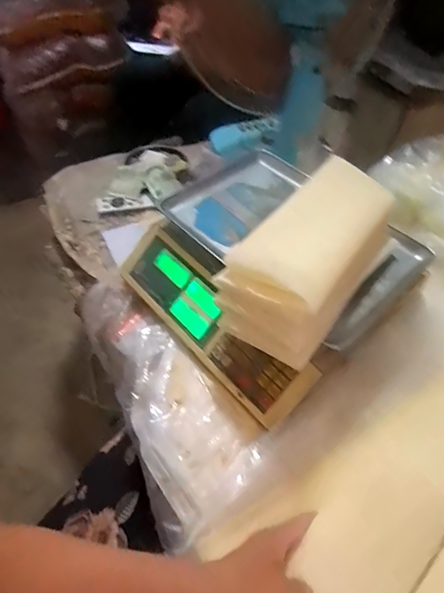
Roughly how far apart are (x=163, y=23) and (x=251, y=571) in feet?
4.18

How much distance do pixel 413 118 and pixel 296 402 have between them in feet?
2.29

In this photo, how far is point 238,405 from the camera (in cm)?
50.1

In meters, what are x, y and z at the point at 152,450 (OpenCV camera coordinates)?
(-0.084, 0.185, 0.489)

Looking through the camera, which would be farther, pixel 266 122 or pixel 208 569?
pixel 266 122

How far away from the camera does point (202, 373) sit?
531 millimetres

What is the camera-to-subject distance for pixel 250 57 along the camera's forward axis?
3.219 ft

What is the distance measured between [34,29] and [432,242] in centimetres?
140.3

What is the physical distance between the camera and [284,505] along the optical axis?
449 mm

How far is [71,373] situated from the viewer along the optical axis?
1.06 m

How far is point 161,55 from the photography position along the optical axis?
47.30 inches

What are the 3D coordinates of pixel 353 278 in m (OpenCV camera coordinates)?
(0.153, -0.021, 0.472)

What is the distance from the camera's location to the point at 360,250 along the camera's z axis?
18.24 inches

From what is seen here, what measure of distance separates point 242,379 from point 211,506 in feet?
0.48

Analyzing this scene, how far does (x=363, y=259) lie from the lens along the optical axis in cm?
47.8

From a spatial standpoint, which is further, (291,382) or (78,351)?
(78,351)

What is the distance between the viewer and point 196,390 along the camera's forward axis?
51.5 centimetres

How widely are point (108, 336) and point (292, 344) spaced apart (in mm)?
308

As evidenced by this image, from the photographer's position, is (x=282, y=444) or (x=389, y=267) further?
(x=389, y=267)

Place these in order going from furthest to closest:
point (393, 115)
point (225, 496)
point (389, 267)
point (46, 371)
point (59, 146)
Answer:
1. point (59, 146)
2. point (46, 371)
3. point (393, 115)
4. point (389, 267)
5. point (225, 496)

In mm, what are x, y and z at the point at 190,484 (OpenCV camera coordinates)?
(-36, 215, 463)

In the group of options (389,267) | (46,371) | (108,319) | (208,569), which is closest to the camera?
(208,569)

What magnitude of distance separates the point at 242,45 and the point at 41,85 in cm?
85.3
